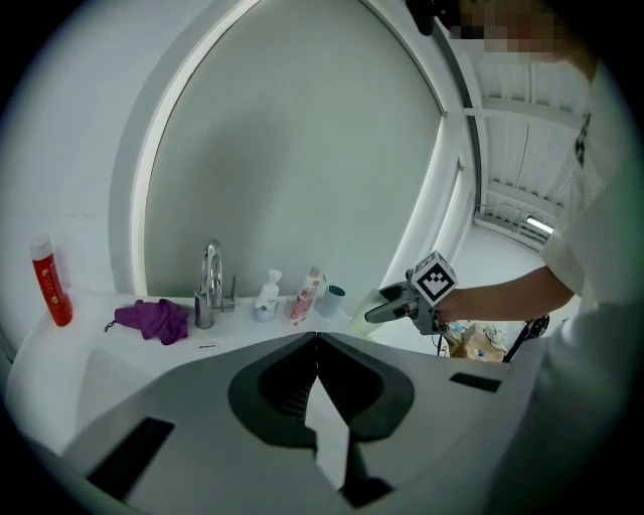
Question: Which has the lower depth value, the point at (254, 265) or the point at (429, 189)? Tell me briefly.
Answer: The point at (254, 265) sits closer.

Question: which one closer to camera, the point at (341, 159) or the point at (366, 243)? Tell me briefly.
Answer: The point at (341, 159) is closest.

Question: Need to know the nearer one: the point at (390, 199) or the point at (383, 276). Tell me briefly.
Answer: Going with the point at (390, 199).

Question: Give the depth of the point at (455, 230) relative to the camera. Give it in meters. No need to be exact. Tell me briefly.
Answer: I'd estimate 1.49m.

Question: Can you measure the point at (390, 199) to the point at (366, 243)? Give it in meters. No need to be exact. Tell me briefly.
Answer: They're about 0.31m apart.

Question: Please compute the straight-line distance between the point at (455, 230) and the point at (429, 189). Give it in meters. No need to be exact. Tell me briefly.
Answer: roughly 1.02m

